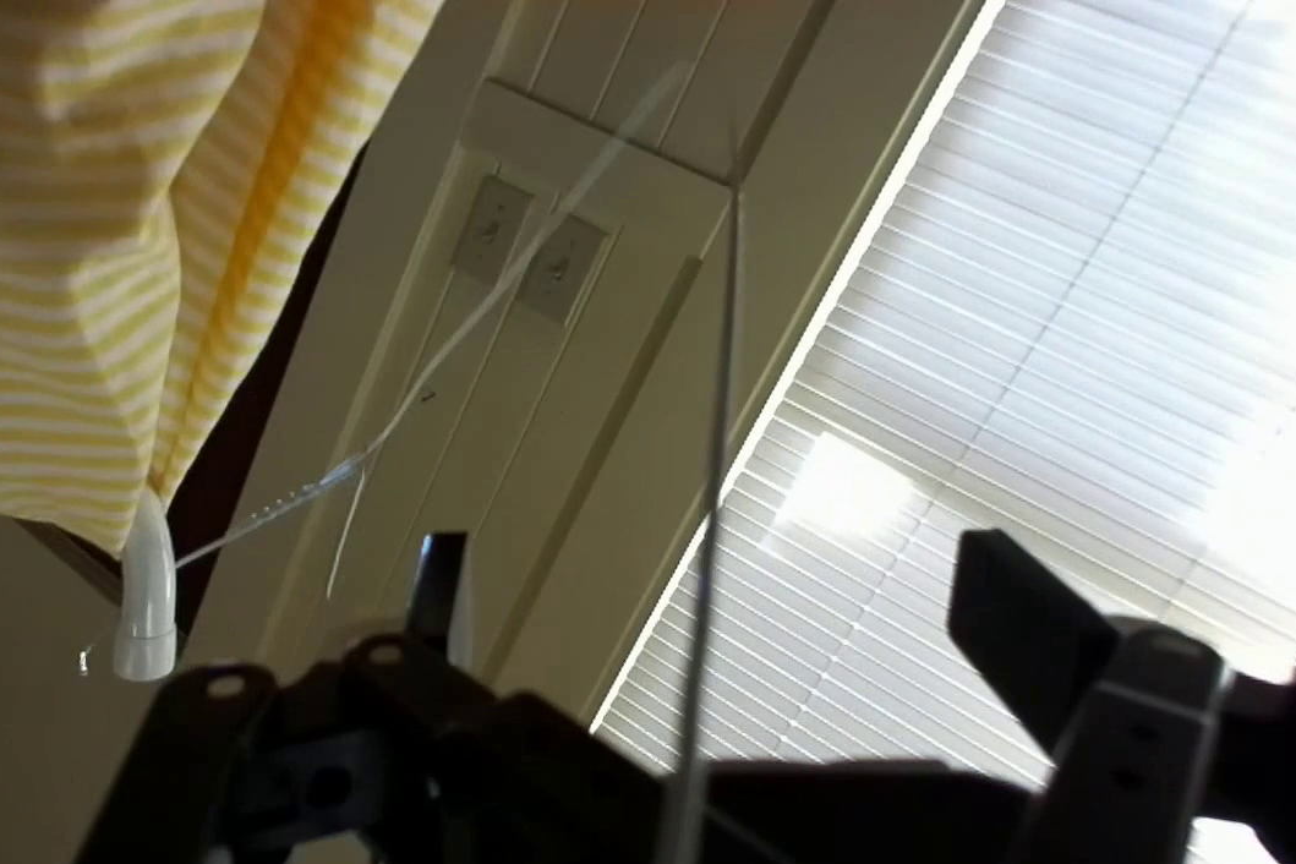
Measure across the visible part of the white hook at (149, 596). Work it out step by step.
Real size ≈ 6.0 cm
Edges: (142, 681), (159, 501)
Size in the image = √((159 − 142)² + (681 − 501)²) = 181 px
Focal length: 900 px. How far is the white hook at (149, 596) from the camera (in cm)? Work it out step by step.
Distance = focal length × real size ÷ size in the image = 900 × 6.0 ÷ 181 = 29.8 cm
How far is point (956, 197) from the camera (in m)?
0.82
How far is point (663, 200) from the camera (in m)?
0.92
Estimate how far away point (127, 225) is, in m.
0.21
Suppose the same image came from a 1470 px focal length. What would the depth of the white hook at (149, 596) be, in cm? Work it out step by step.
Distance = focal length × real size ÷ size in the image = 1470 × 6.0 ÷ 181 = 48.7 cm
